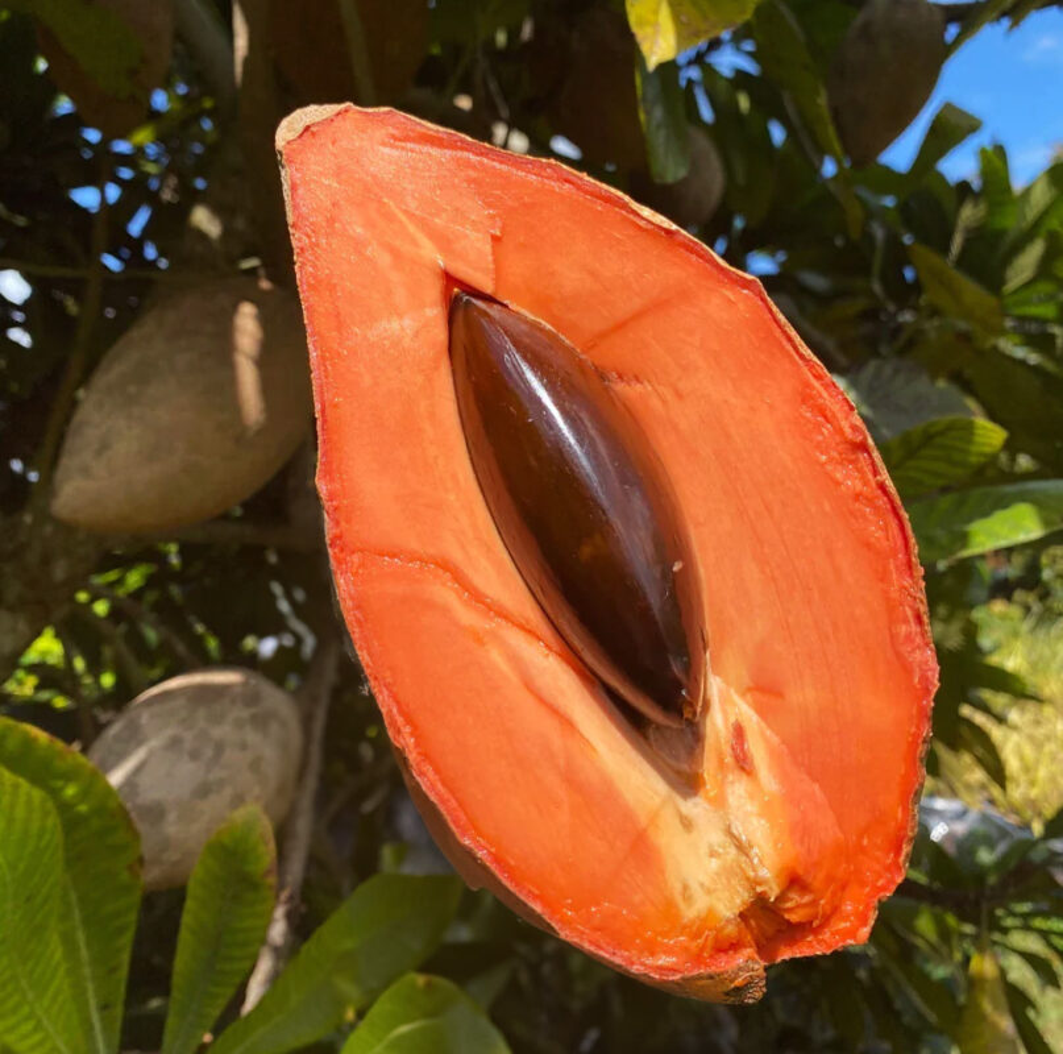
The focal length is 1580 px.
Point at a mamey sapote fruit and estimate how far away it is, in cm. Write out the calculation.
Position in the image: (746, 515)
Endpoints: (383, 113), (805, 950)
Apparent size = √((805 − 383)² + (950 − 113)²) = 937 px
Actual size ≈ 14.9 cm
Depth = focal length × actual size ÷ apparent size = 1580 × 14.9 ÷ 937 = 25.1 cm
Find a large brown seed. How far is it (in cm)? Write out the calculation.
Position in the image: (581, 506)
Endpoints: (463, 293), (688, 716)
Apparent size = √((688 − 463)² + (716 − 293)²) = 479 px
Actual size ≈ 7.9 cm
Depth = focal length × actual size ÷ apparent size = 1580 × 7.9 ÷ 479 = 26.1 cm
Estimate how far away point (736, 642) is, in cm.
26.4
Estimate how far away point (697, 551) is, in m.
0.264
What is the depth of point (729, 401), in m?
0.257
